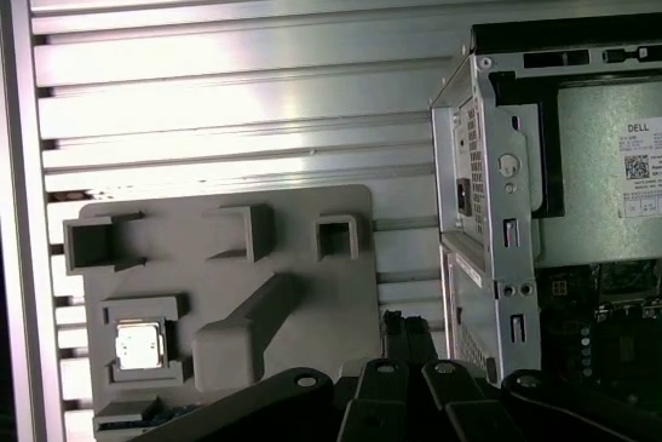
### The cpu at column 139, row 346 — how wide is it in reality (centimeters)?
Looks like 3.4 centimeters.

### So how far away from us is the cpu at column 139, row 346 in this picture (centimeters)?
The cpu at column 139, row 346 sits about 34.4 centimeters away.

